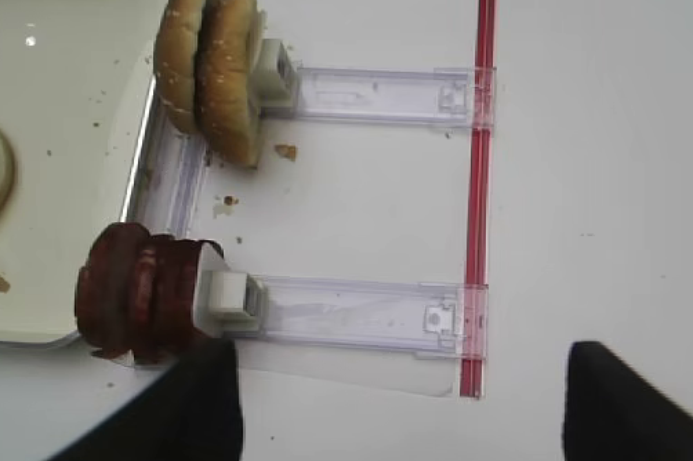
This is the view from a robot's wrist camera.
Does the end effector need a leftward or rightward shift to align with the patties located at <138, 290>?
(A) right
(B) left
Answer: B
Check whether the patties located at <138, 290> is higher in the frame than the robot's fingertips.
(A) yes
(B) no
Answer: A
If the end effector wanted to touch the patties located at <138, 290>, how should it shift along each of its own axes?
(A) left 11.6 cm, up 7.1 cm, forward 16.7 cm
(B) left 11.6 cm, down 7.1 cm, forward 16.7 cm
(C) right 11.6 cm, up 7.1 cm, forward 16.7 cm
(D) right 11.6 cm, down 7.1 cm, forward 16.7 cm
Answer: B
